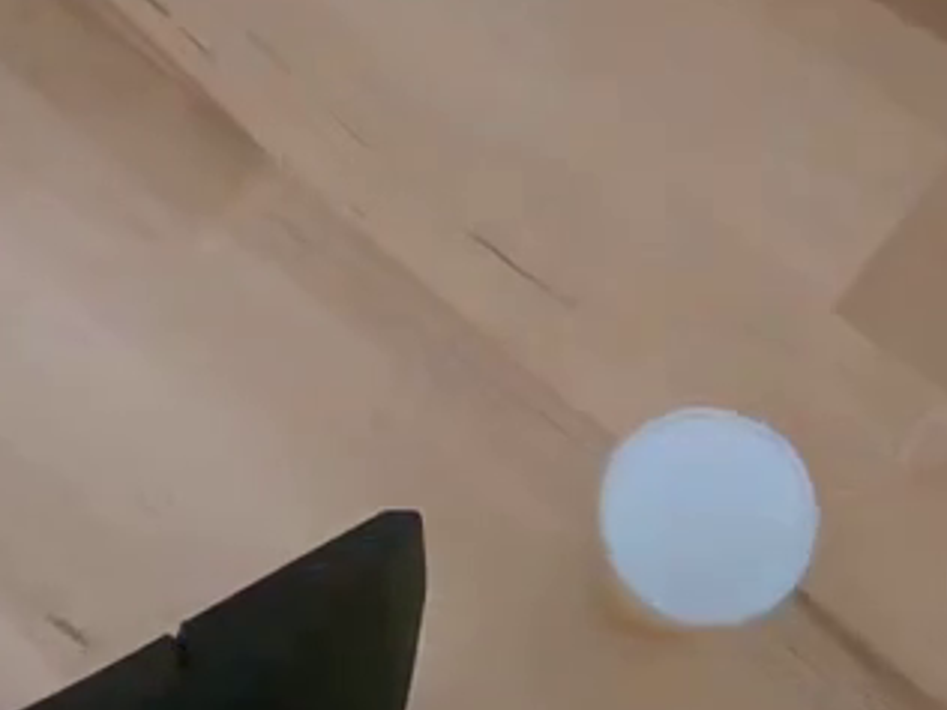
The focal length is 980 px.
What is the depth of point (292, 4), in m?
0.20
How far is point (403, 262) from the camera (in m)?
0.19
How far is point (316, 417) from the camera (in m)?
0.18
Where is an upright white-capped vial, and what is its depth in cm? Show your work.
Location: (708, 516)
Opposite edges: (600, 518), (819, 518)
Size in the image = 819 − 600 = 219 px
Real size ≈ 2.5 cm
Distance from the camera = focal length × real size / size in the image = 980 × 2.5 / 219 = 11.2 cm
